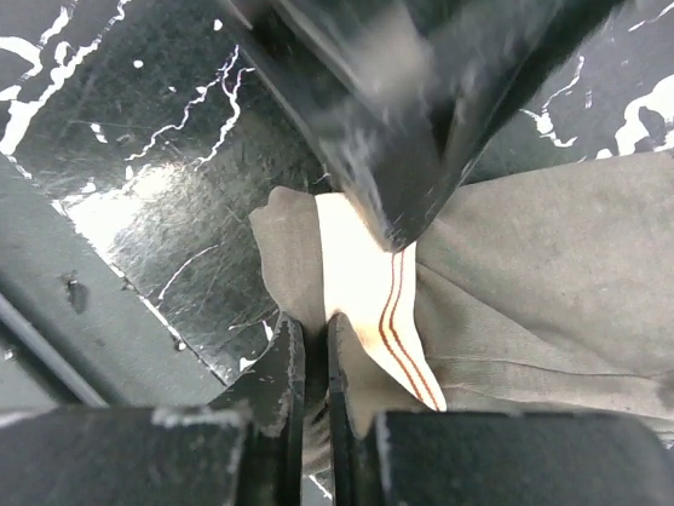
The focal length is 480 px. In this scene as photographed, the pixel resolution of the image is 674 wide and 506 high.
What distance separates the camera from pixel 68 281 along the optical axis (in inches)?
6.70

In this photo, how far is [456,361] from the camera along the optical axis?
0.165 m

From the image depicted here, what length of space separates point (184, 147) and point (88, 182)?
0.034m

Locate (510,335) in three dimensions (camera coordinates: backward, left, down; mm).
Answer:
(-165, -60, 29)

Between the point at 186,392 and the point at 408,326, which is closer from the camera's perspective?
the point at 408,326

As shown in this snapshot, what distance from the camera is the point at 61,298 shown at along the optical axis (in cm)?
17.0

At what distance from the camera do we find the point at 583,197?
0.172 m

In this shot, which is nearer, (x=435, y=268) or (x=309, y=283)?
(x=309, y=283)

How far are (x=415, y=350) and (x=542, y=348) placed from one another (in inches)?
1.96

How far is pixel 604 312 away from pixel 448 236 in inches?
2.49

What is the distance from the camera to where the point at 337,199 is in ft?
0.455

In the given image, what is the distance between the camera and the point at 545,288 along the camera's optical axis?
0.545ft

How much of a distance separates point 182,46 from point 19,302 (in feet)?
0.354

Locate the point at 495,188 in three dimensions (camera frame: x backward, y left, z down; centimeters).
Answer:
(-17.1, -5.6, -2.3)

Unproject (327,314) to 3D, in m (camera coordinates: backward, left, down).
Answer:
(-0.137, 0.003, 0.018)

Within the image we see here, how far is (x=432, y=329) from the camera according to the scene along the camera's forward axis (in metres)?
0.162

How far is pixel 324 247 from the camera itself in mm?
136

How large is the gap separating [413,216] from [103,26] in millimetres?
124

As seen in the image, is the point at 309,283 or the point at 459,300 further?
the point at 459,300

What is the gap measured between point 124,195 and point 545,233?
14.6 centimetres

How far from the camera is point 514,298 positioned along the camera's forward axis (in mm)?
165
